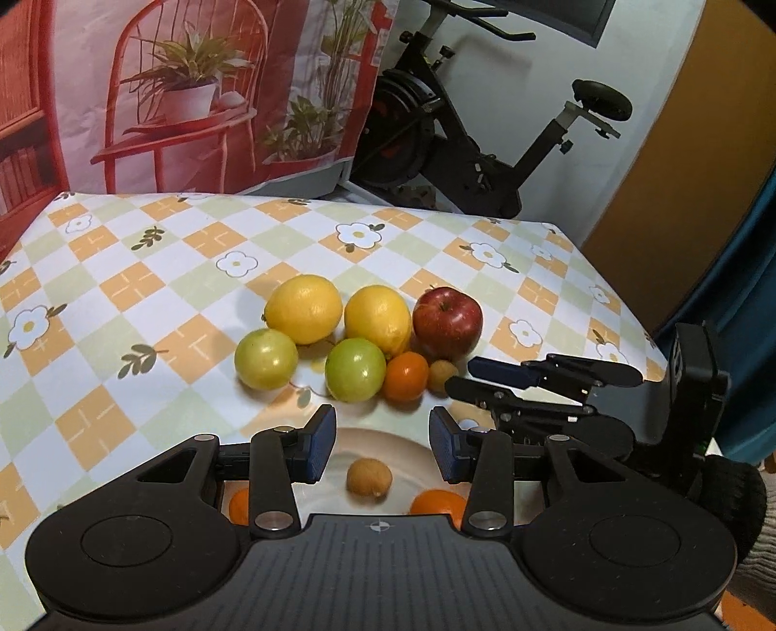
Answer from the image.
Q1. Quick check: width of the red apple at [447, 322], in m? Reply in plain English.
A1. In reality, the red apple at [447, 322] is 0.060 m wide.

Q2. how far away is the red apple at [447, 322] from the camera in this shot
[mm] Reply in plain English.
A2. From the viewpoint of this photo, the red apple at [447, 322] is 291 mm away.

